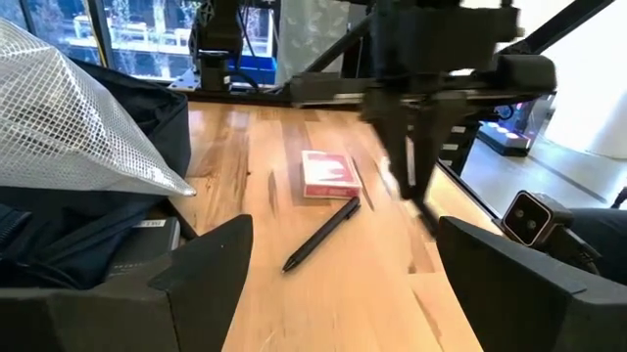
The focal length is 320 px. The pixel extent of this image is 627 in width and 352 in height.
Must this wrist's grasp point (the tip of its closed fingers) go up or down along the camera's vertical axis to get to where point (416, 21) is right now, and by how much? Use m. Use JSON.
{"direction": "up", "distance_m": 0.107}

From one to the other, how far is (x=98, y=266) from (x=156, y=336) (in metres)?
0.204

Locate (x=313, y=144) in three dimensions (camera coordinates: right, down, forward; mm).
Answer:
(-4, -56, 507)

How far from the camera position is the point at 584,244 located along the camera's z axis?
10.90 inches

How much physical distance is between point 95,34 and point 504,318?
12.103 ft

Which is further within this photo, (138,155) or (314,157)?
(314,157)

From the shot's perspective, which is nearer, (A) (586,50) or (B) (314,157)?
(B) (314,157)

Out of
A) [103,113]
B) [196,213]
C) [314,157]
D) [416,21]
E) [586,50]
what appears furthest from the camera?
[586,50]

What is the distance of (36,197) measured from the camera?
0.733 feet

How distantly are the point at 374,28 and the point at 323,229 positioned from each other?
181 millimetres

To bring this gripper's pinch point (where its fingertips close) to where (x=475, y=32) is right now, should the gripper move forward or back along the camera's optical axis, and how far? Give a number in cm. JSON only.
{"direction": "forward", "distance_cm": 6.4}

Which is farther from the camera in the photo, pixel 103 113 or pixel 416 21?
pixel 103 113

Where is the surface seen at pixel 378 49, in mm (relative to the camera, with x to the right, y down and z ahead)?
(46, -95, 231)

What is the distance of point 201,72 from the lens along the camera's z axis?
2.038 feet

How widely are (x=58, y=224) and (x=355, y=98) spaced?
0.236m

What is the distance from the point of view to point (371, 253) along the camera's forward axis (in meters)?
0.294

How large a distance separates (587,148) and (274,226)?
3218 millimetres

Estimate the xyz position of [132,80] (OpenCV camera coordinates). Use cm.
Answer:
(-25.8, -13.8, 44.1)

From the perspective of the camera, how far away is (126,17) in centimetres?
280.6

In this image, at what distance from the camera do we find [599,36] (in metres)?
2.412

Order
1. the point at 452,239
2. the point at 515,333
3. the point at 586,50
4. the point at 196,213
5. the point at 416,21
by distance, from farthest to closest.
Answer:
the point at 586,50 > the point at 196,213 > the point at 416,21 > the point at 452,239 > the point at 515,333

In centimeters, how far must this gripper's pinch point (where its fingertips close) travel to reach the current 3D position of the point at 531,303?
5.7

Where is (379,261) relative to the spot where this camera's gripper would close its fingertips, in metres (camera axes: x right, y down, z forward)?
(0.047, 0.056, 0.177)

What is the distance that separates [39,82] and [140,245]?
0.125 metres

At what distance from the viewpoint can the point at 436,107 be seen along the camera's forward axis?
0.230 meters

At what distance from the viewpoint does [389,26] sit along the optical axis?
0.215 metres

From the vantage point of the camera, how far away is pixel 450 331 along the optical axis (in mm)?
228
